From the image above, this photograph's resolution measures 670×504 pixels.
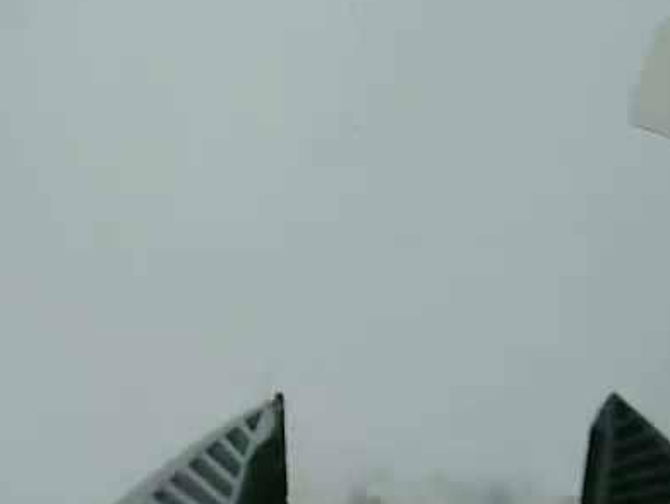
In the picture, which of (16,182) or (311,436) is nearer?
(16,182)

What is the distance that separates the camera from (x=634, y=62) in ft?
1.21

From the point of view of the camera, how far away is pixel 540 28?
0.36m

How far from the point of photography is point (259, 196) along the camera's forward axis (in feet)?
1.25

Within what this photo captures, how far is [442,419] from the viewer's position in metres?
0.43

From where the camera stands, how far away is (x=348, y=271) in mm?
397

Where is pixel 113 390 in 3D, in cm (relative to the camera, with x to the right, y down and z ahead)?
(-11.6, 7.3, 41.2)

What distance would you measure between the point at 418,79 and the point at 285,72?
0.206 ft

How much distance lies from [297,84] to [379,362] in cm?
15.2

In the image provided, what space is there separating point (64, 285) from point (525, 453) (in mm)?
267

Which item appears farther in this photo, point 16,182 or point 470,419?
point 470,419

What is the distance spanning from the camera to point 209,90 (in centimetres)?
36.3

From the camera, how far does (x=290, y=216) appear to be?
0.39 meters

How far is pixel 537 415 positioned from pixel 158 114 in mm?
258

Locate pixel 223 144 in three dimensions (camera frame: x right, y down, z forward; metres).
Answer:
(-0.053, -0.051, 0.372)

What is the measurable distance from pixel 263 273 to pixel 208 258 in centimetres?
2.8

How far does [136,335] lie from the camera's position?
0.40 metres

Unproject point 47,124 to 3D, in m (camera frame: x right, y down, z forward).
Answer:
(-0.132, -0.058, 0.363)

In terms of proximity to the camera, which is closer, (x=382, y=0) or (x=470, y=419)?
(x=382, y=0)

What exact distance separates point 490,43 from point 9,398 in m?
0.30

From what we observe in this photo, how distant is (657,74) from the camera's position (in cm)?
37.0
